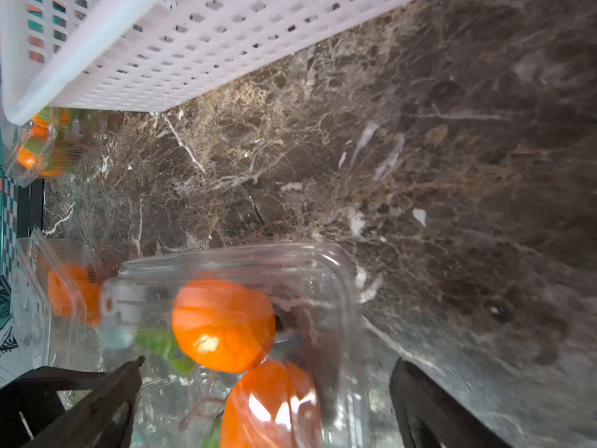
Q1. Along the line the hand is pointing, how far ahead of the fingertips does the white perforated basket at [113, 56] lie?
A) 34.8 centimeters B) 13.1 centimeters C) 8.1 centimeters D) 21.4 centimeters
A1. C

Q2. How far is the white perforated basket from the tool's pointing line, up or down, in the wrist camera image?
A) up: 10.4 centimeters B) down: 10.4 centimeters
A2. A

Q3. Can you tell how far the orange at [215, 338] is from the camera?
A) 14.6 centimeters B) 49.2 centimeters C) 32.8 centimeters D) 21.9 centimeters
A3. A

Q4. Should the TCP slide left or right to align with the white perforated basket?
A) right B) left
A4. B

Q5. The orange at [215, 338] left of the gripper?
A) No B) Yes
A5. B

